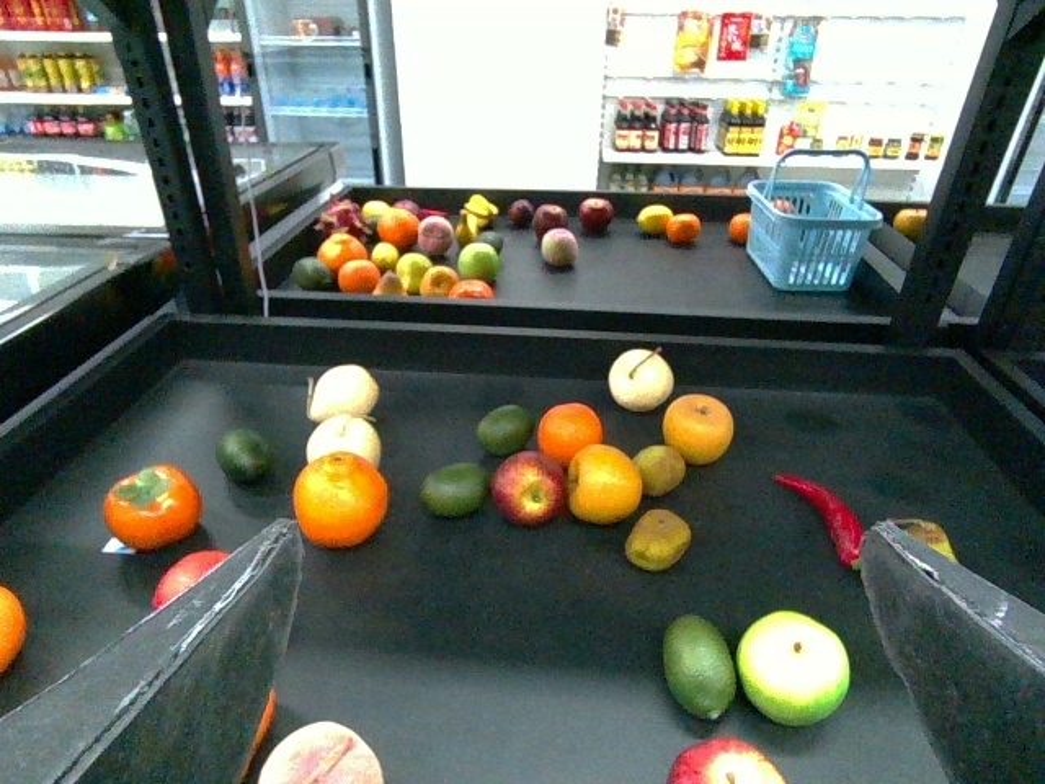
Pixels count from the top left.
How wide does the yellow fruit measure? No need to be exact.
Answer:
~8 cm
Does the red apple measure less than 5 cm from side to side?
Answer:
no
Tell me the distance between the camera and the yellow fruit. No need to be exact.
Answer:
~69 cm
